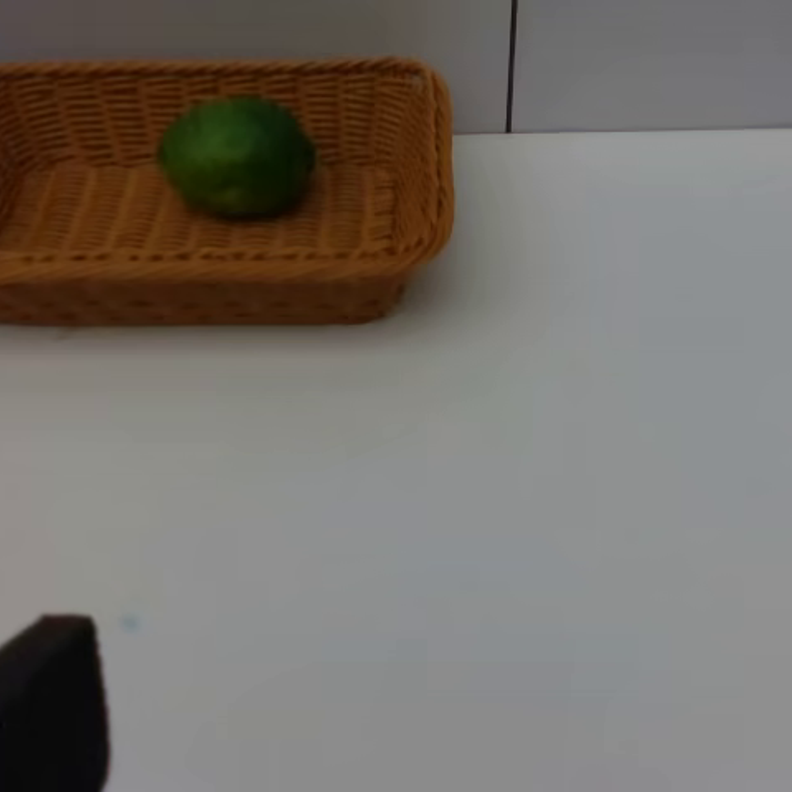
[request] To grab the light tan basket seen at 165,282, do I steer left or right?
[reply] From the hand's current position, the light tan basket seen at 165,282 is to the left.
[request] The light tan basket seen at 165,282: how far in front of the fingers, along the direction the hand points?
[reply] Along where the gripper points, the separation between its tips and the light tan basket seen at 165,282 is 38.6 centimetres.
